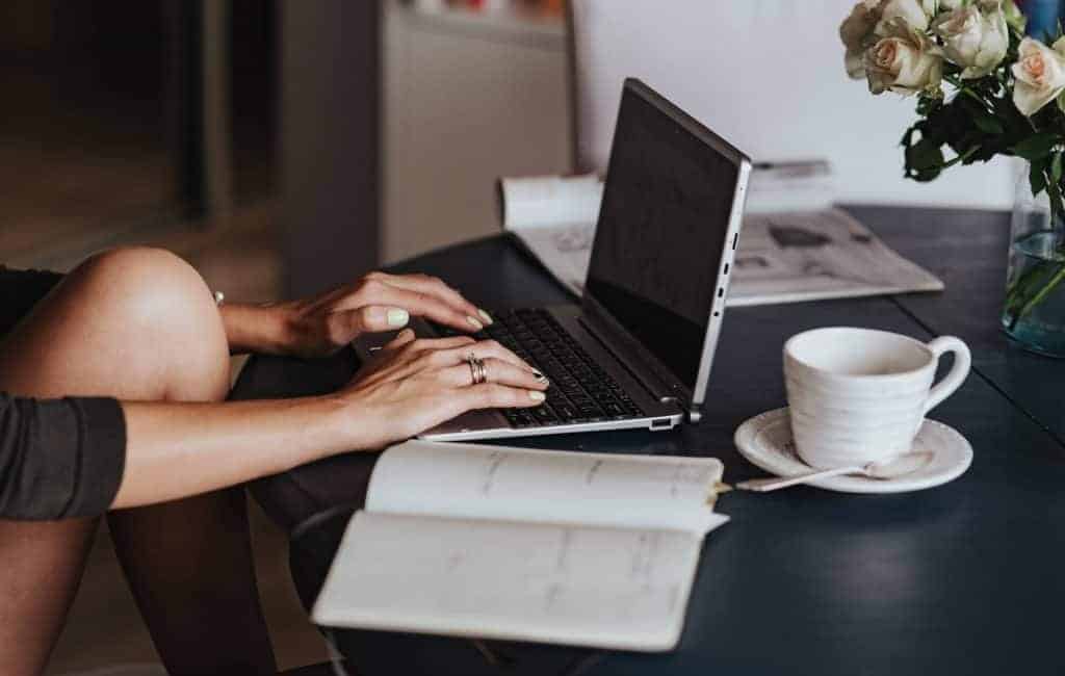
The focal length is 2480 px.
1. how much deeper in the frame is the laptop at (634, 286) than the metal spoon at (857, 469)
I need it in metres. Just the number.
0.23
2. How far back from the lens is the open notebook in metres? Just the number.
1.40
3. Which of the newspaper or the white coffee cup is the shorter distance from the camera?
white coffee cup
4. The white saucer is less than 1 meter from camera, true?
No.
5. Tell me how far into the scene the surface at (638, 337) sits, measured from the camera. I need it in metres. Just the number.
1.73
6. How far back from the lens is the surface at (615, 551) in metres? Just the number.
1.39
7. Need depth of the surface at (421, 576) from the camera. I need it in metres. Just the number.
1.37
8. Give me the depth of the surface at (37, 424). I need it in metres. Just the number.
1.46
